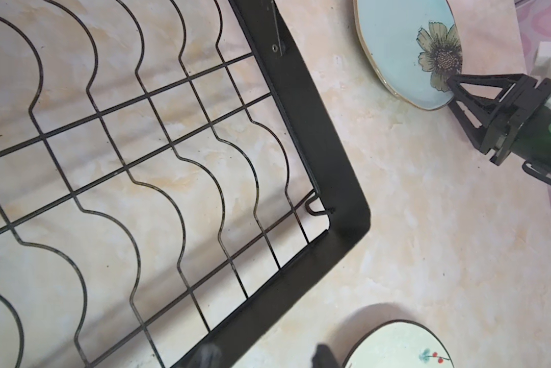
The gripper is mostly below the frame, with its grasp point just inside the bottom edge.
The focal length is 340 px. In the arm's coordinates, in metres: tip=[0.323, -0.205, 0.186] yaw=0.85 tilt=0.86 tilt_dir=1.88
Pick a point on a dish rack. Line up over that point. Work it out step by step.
Dish rack: at (73, 198)
Spot straight below the gripper: (139, 300)
Error right in the image ≈ -0.047 m
Error up in the image ≈ 0.063 m
Image right, in the arm's axes = (cos(yaw), sin(yaw)) = (cos(0.85), sin(0.85)) = (0.660, 0.751)
Image up, in the arm's axes = (-sin(yaw), cos(yaw)) = (-0.751, 0.660)
Move = error right × image right + error up × image up = -0.047 × (0.660, 0.751) + 0.063 × (-0.751, 0.660) = (-0.078, 0.006) m
Target = tip + move = (0.323, -0.205) + (-0.078, 0.006) = (0.245, -0.199) m
Distance to move = √((-0.078)² + 0.006²) = 0.078 m
Lined up before moving (within 0.02 m)? 0.078 ≥ 0.02, so no
